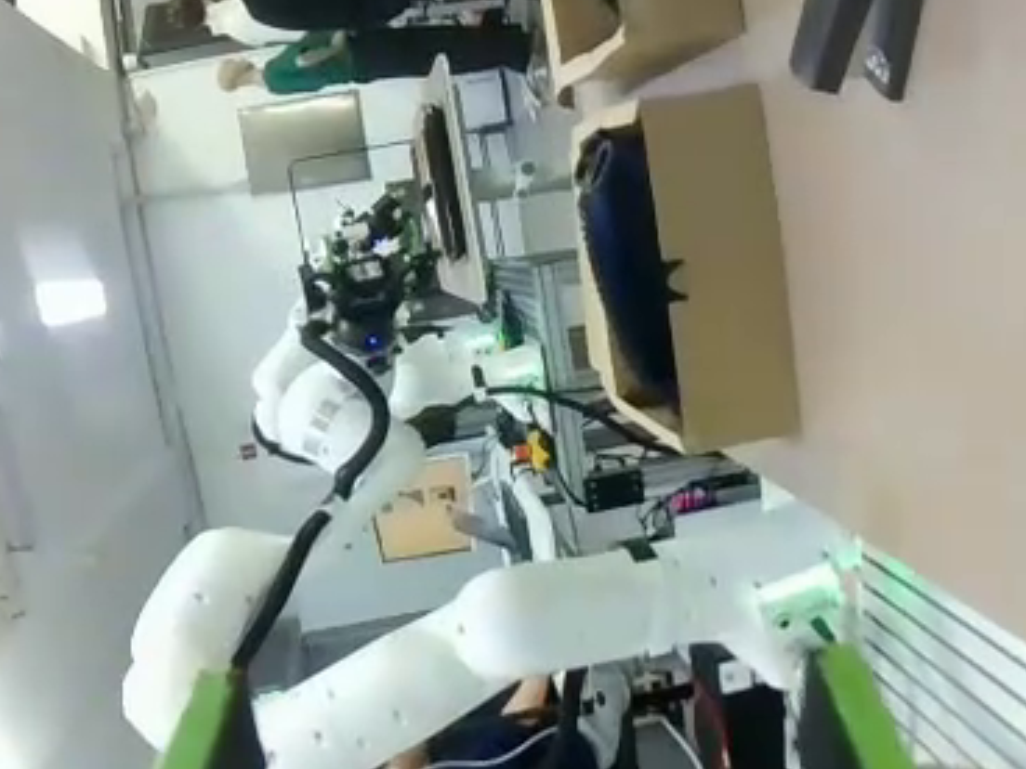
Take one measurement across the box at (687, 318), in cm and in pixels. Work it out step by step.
Actual size ≈ 23.6 cm
Edges: (661, 99), (704, 450)
Size in the image = sqrt((704 - 661)^2 + (450 - 99)^2) = 354 px
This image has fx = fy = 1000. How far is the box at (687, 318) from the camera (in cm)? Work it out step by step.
Distance from the camera = focal length * actual size / size in the image = 1000 * 23.6 / 354 = 66.7 cm
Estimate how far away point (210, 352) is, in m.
5.79
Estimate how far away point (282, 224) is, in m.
5.71
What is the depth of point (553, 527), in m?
2.70
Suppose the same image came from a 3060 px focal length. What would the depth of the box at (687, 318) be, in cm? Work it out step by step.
Distance from the camera = focal length * actual size / size in the image = 3060 * 23.6 / 354 = 204.0 cm
